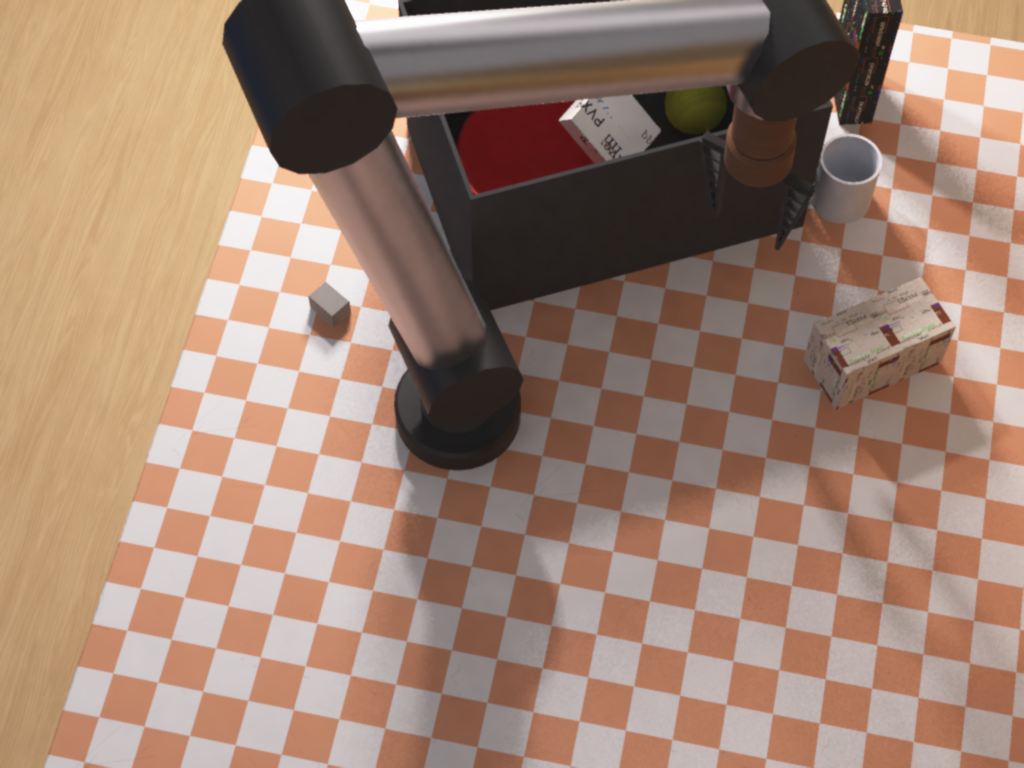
The estimated depth of the mug at pixel (846,178) from the camera is 2.13 meters.
A straight line from the mug at pixel (846,178) to the spot at pixel (503,708) would be 0.73 meters long.
The scene depth at the box at pixel (878,343) is 1.94 meters.
From the camera's viewpoint, the closer of the spot at pixel (503,708) and the spot at pixel (929,2) is the spot at pixel (503,708).
Measured point to point, the box at pixel (878,343) and the spot at pixel (888,301) are 0.05 meters apart.
